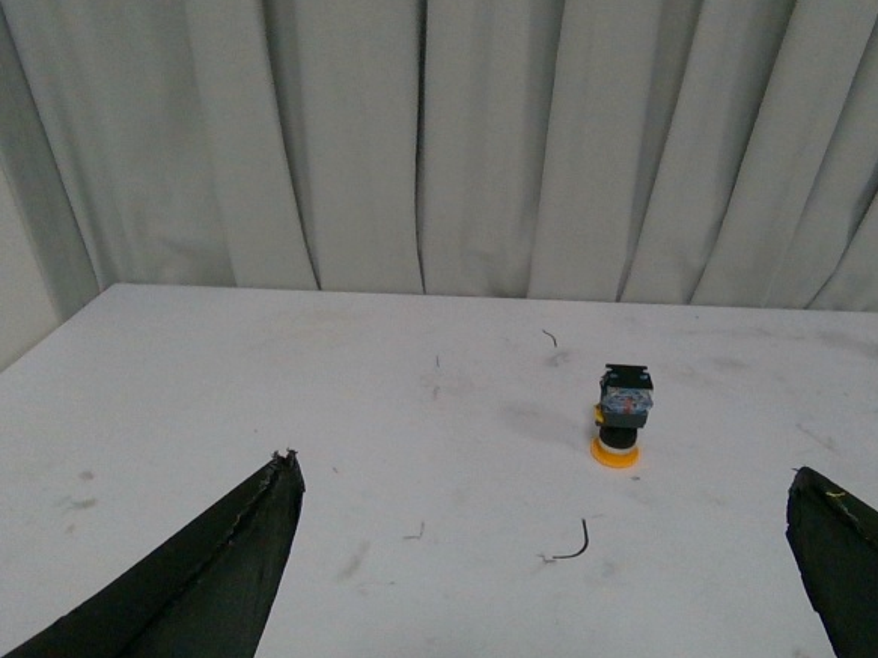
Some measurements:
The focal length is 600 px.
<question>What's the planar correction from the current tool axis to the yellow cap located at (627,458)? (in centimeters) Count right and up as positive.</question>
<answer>[+10.4, -24.8]</answer>
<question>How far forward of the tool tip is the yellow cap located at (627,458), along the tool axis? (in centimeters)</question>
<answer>28.0</answer>
